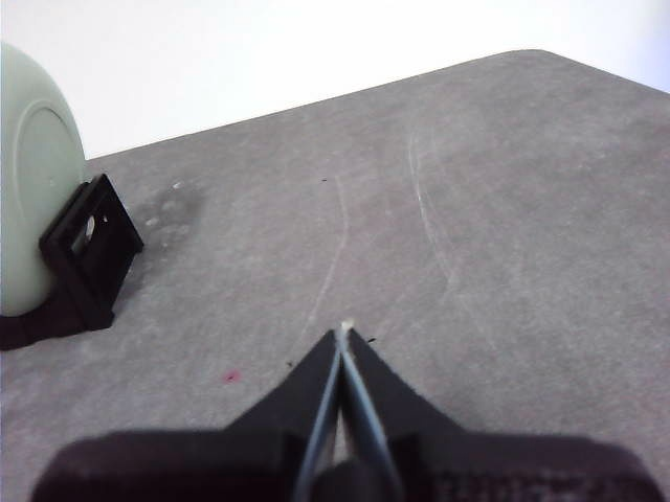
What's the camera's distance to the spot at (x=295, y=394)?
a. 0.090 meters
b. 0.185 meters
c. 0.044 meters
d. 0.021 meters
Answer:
a
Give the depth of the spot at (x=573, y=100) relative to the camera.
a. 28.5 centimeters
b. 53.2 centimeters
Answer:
b
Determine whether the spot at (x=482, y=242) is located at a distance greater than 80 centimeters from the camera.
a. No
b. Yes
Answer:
a
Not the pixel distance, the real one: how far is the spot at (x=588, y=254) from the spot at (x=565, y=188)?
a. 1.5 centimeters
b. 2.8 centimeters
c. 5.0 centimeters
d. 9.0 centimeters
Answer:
d
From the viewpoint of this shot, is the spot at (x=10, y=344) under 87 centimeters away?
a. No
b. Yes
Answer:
b
